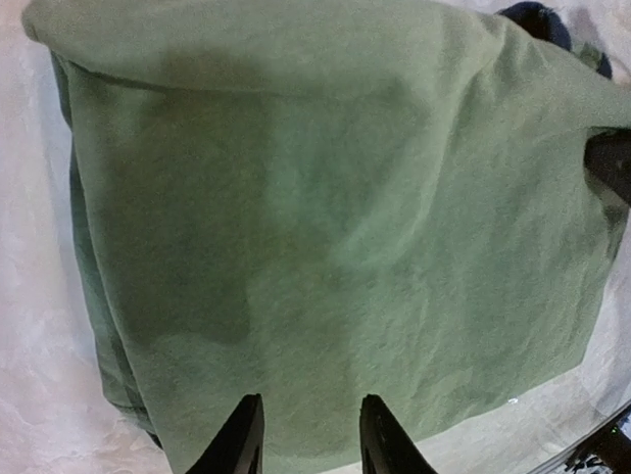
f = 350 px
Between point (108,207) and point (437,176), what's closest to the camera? point (108,207)
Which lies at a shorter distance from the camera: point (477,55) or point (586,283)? point (477,55)
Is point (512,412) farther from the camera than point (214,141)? yep
